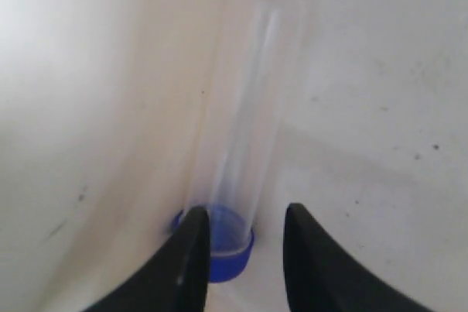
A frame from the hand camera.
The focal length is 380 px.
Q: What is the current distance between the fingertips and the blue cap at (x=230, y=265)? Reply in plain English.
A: About 4.7 cm from the blue cap at (x=230, y=265).
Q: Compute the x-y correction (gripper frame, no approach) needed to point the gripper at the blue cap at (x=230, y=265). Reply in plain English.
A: The gripper should go 0.6 cm left and 3.6 cm down.
